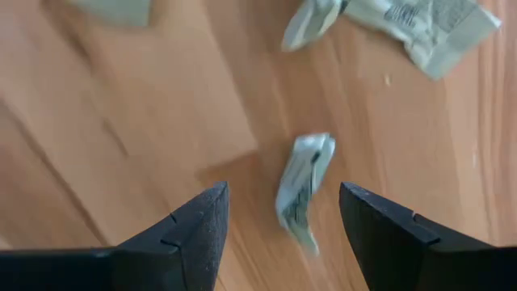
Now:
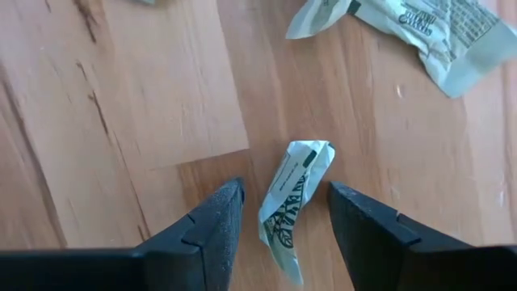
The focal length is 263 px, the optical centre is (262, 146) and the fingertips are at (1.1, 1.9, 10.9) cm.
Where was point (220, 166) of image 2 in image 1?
[234, 168]
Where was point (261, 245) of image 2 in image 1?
[280, 226]
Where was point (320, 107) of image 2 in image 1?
[318, 103]
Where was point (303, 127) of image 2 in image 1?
[304, 124]
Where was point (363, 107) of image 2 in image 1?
[356, 97]
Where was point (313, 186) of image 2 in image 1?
[320, 175]
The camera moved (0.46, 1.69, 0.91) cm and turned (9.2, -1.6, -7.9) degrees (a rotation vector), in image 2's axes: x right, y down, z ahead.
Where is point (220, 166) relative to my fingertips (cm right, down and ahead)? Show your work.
Match in image 1: (234, 168)
Lens distortion: small
Corrected for the turn = (234, 168) rotated by (-9.2, 1.6, 7.9) degrees = (235, 208)
Disparity in y = 208 - 166 = 42 px
Pixels from centre = 208 - 146 = 62 px
Depth = (focal length · move down - pixels from centre · move ahead) / disparity = (263 · 1.69 - 62 · 0.91) / 42 = (444.47 - 56.42) / 42 = 388.05 / 42 = 9.2 cm
Right of the camera = (x - centre x) · depth / focal length = (220 - 262) · 9.2 / 263 = -1.5 cm
Down from the camera = (y - centre y) · depth / focal length = (166 - 146) · 9.2 / 263 = 0.7 cm
From the fingertips = (right, down, depth) - fingertips = (-1.5, 0.7, 9.2) - (1.1, 1.9, 10.9) = (-2.6, -1.2, -1.7) cm
Is that point where the fingertips would close? maybe
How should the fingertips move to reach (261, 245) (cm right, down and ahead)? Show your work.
Match in image 1: (280, 226)
Lens distortion: small
Corrected for the turn = (280, 226) rotated by (-9.2, 1.6, 7.9) degrees = (274, 277)
Disparity in y = 277 - 245 = 32 px
Pixels from centre = 277 - 146 = 131 px
Depth = (focal length · move down - pixels from centre · move ahead) / disparity = (263 · 1.69 - 131 · 0.91) / 32 = (444.47 - 119.21) / 32 = 325.26 / 32 = 10.2 cm
Right of the camera = (x - centre x) · depth / focal length = (261 - 262) · 10.2 / 263 = 0.0 cm
Down from the camera = (y - centre y) · depth / focal length = (245 - 146) · 10.2 / 263 = 3.8 cm
From the fingertips = (right, down, depth) - fingertips = (0.0, 3.8, 10.2) - (1.1, 1.9, 10.9) = (-1.1, 1.9, -0.7) cm
Is that point where the fingertips would close? maybe
